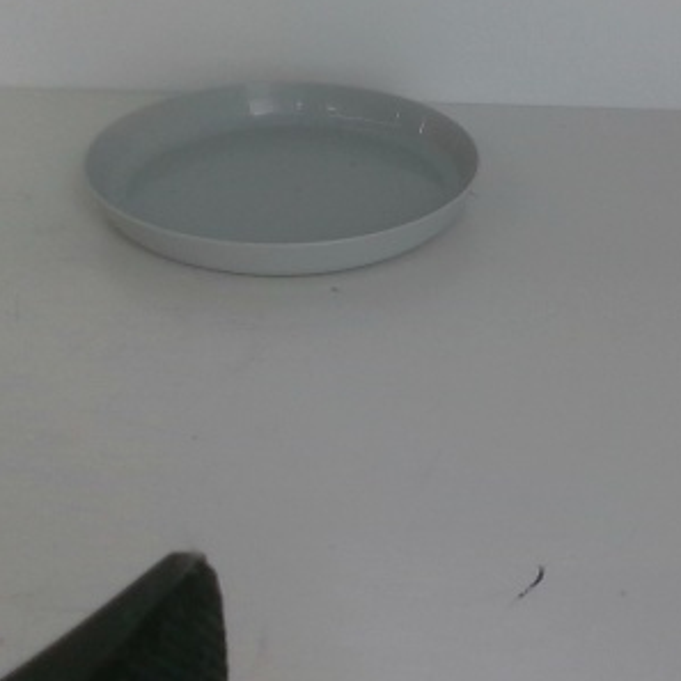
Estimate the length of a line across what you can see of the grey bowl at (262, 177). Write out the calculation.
True size: about 18.1 cm
Edge pixels: (88, 178), (473, 178)
Apparent size = 473 - 88 = 385 px
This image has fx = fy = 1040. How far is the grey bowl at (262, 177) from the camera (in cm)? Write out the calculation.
Distance from the camera = focal length * true size / apparent size = 1040 * 18.1 / 385 = 48.9 cm
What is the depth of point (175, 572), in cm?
10.6
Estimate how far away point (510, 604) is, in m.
0.304
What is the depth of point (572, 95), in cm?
62.2
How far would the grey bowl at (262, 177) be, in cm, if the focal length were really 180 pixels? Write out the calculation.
Distance from the camera = focal length * true size / apparent size = 180 * 18.1 / 385 = 8.5 cm
